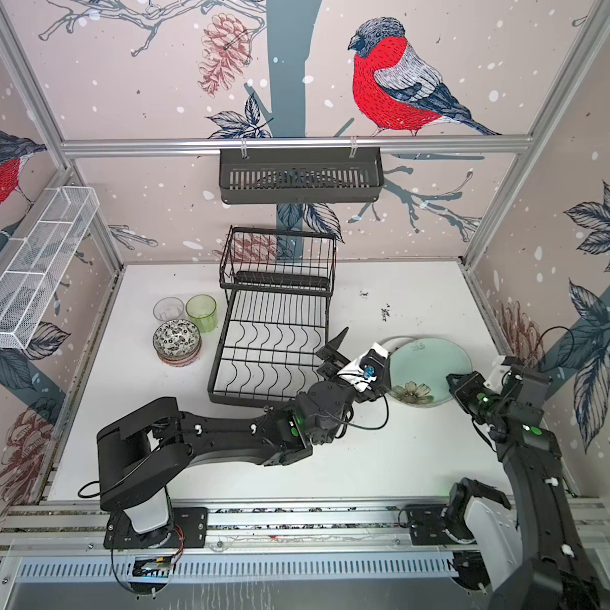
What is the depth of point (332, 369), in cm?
66.0
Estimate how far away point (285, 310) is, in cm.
108.0
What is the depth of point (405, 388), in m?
0.870
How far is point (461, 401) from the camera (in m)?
0.746
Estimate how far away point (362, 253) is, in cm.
125.0
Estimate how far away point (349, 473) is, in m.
0.852
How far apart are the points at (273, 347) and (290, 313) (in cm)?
12.4
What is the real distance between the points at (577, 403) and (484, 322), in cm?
31.9
